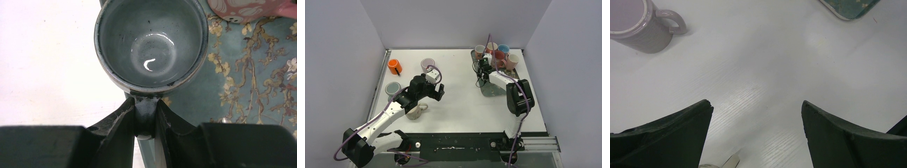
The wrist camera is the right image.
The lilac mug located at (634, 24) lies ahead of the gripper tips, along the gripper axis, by 6.2 inches.
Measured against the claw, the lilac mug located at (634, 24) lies left.
